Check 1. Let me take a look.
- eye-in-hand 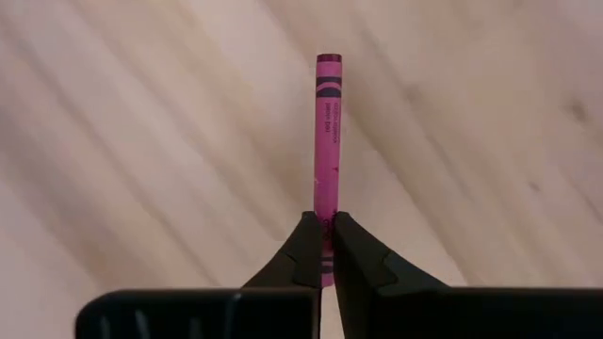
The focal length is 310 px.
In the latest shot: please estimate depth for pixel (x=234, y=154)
12.7 centimetres
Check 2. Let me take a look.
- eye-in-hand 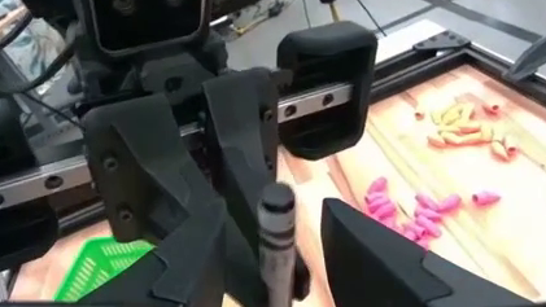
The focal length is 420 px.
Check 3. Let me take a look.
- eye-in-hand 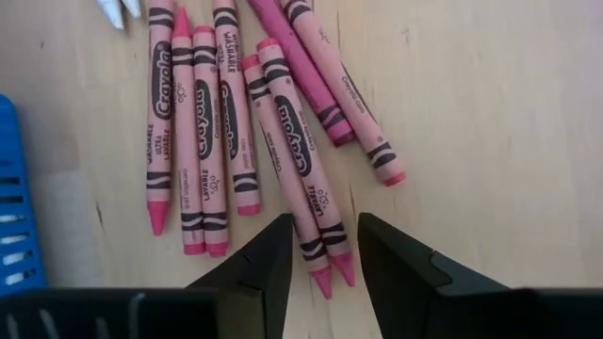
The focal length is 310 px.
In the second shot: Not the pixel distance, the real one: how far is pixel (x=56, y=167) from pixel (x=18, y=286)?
54.1 centimetres
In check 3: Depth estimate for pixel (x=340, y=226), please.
10.8 centimetres
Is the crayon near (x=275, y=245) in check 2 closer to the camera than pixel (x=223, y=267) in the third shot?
no
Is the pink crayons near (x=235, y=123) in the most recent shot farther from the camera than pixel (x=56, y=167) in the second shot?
no
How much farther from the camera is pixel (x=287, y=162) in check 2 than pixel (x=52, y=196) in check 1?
44.2 centimetres
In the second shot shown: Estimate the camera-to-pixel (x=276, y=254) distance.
10.1 centimetres
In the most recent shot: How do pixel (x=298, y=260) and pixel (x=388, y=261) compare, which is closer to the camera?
pixel (x=388, y=261)
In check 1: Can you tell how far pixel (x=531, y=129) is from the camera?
11.2 centimetres
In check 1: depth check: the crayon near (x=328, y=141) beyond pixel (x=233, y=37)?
no
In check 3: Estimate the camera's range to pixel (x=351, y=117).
10.6 centimetres
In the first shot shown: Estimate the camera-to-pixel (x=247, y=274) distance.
13.9 centimetres
